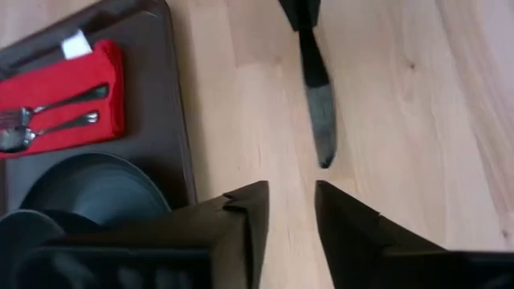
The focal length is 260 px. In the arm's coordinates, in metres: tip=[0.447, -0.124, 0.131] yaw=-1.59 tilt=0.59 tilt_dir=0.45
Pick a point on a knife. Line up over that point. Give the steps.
Knife: pixel (318, 91)
Spot straight below the gripper: (312, 191)
Error right in the image ≈ 0.008 m
Error up in the image ≈ 0.090 m
Image right, in the arm's axes = (cos(yaw), sin(yaw)) = (cos(-1.59), sin(-1.59)) = (-0.019, -1.000)
Image up, in the arm's axes = (-sin(yaw), cos(yaw)) = (1.000, -0.019)
Move = error right × image right + error up × image up = 0.008 × (-0.019, -1.000) + 0.090 × (1.000, -0.019) = (0.090, -0.010) m
New position = tip + move = (0.447, -0.124) + (0.090, -0.010) = (0.537, -0.134) m
Distance to move = √(0.090² + (-0.010)²) = 0.091 m
Lined up to begin with (within 0.02 m)? 0.091 ≥ 0.02, so no
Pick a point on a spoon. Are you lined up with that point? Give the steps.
Spoon: pixel (18, 136)
Spot straight below the gripper: (312, 191)
Error right in the image ≈ -0.384 m
Error up in the image ≈ 0.071 m
Image right, in the arm's axes = (cos(yaw), sin(yaw)) = (cos(-1.59), sin(-1.59)) = (-0.019, -1.000)
Image up, in the arm's axes = (-sin(yaw), cos(yaw)) = (1.000, -0.019)
Move = error right × image right + error up × image up = -0.384 × (-0.019, -1.000) + 0.071 × (1.000, -0.019) = (0.078, 0.383) m
New position = tip + move = (0.447, -0.124) + (0.078, 0.383) = (0.525, 0.259) m
Distance to move = √(0.078² + 0.383²) = 0.391 m
Lined up (within 0.02 m)? 0.391 ≥ 0.02, so no
